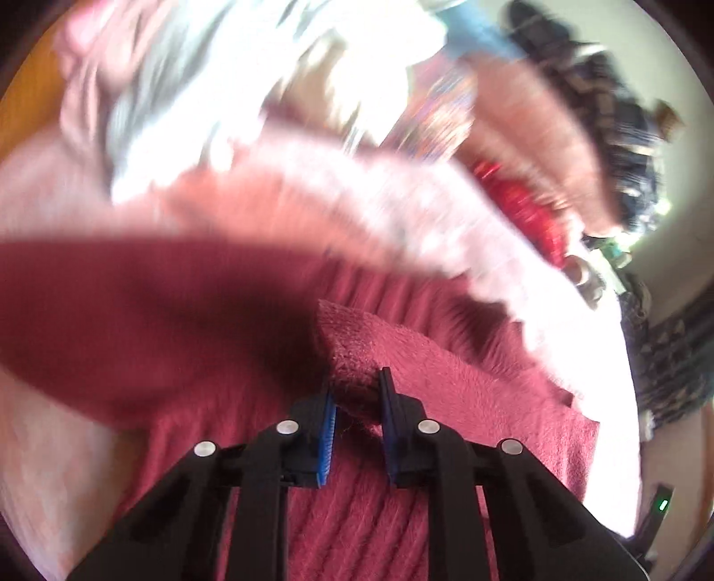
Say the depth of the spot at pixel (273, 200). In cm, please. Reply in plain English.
Looking through the camera, the spot at pixel (273, 200) is about 25.7 centimeters away.

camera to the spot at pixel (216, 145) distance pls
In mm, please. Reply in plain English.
The spot at pixel (216, 145) is at a depth of 241 millimeters.

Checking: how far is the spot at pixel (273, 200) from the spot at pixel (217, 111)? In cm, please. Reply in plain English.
The actual distance between the spot at pixel (273, 200) and the spot at pixel (217, 111) is close to 11.7 centimeters.

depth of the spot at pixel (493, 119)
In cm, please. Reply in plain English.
The estimated depth of the spot at pixel (493, 119) from the camera is 48.9 centimeters.

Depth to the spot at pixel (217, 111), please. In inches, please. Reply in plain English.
From where the picture was taken, the spot at pixel (217, 111) is about 7.7 inches away.

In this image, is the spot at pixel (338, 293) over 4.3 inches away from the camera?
Yes.

